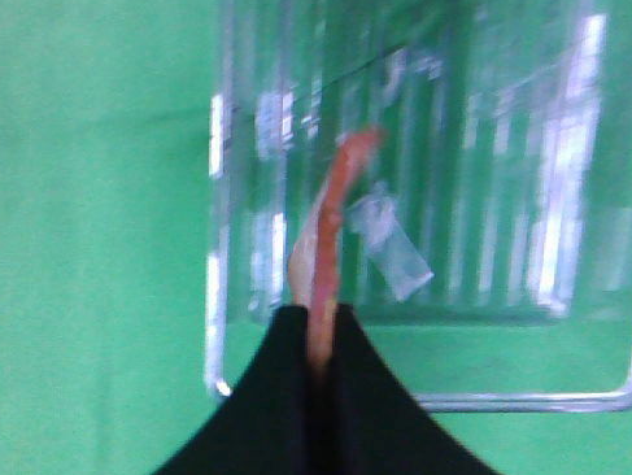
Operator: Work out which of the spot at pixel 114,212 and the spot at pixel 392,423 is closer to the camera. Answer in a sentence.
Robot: The spot at pixel 392,423 is the nearer one.
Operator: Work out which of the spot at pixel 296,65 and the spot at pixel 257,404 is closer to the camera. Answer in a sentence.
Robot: The spot at pixel 257,404 is the nearer one.
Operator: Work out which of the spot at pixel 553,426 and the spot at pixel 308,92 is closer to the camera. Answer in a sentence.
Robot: The spot at pixel 308,92 is the nearer one.
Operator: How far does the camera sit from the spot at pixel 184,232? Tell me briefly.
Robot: Roughly 22.9 cm from the viewpoint.
